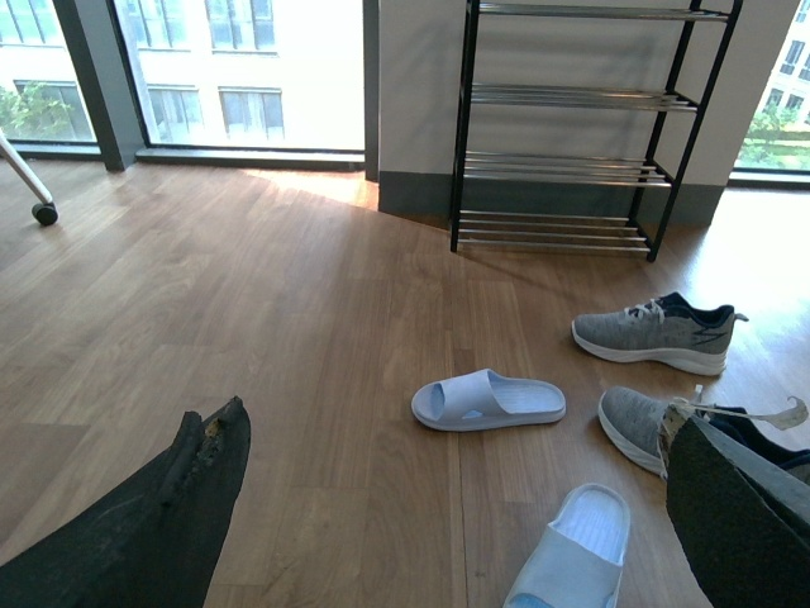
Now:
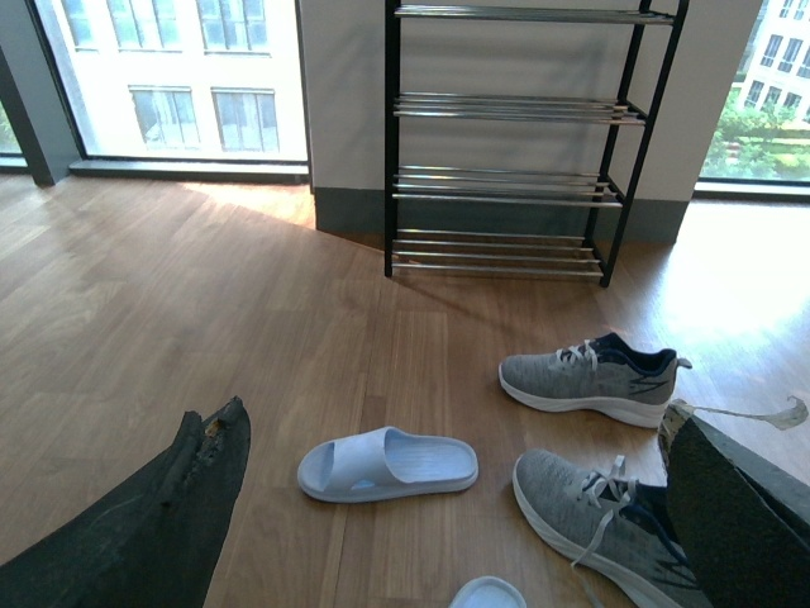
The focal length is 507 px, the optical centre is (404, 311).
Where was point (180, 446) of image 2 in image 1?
on the gripper
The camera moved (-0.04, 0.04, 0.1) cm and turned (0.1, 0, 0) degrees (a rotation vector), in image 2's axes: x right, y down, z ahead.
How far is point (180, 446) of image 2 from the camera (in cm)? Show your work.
Same point in image 1: it moves with the camera, so can't triangulate
Depth ~ 8.0 cm
